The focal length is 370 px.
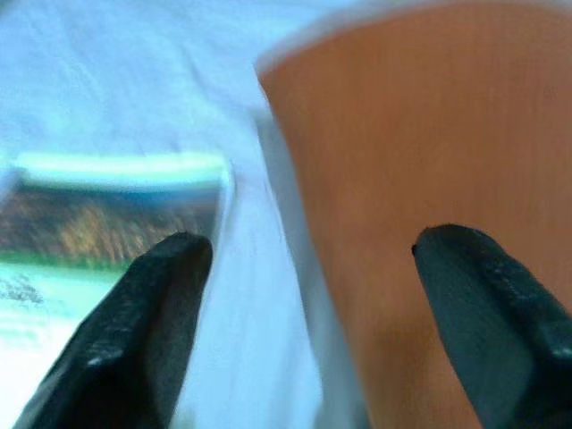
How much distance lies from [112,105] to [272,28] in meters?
0.233

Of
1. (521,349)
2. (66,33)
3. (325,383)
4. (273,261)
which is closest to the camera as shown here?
(521,349)

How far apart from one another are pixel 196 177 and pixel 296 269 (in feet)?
0.409

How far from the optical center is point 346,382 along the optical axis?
0.196m

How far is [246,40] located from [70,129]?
239 millimetres

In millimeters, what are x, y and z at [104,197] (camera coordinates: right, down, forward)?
(-154, -16, 297)

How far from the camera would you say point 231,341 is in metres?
0.217

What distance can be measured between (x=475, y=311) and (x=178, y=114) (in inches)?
14.03

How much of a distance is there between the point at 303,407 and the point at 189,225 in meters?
0.149

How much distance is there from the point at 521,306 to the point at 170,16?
1.956ft

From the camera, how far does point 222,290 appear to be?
0.238 meters

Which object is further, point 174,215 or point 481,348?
point 174,215

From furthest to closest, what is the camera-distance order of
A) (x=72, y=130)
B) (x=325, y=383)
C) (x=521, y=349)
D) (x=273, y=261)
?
(x=72, y=130) > (x=273, y=261) > (x=325, y=383) > (x=521, y=349)

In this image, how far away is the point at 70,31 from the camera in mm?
514

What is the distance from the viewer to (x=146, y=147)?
337mm

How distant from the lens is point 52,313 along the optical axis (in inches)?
9.33

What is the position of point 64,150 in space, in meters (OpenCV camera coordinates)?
(-0.215, -0.064, 0.341)

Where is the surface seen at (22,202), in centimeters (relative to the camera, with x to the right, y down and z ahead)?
(-22.4, -1.3, 29.9)

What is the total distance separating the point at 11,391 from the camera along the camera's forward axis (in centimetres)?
21.0

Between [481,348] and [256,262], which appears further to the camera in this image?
[256,262]

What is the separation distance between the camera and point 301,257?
0.247m

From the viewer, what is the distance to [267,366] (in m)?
0.206

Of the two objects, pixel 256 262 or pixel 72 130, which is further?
pixel 72 130
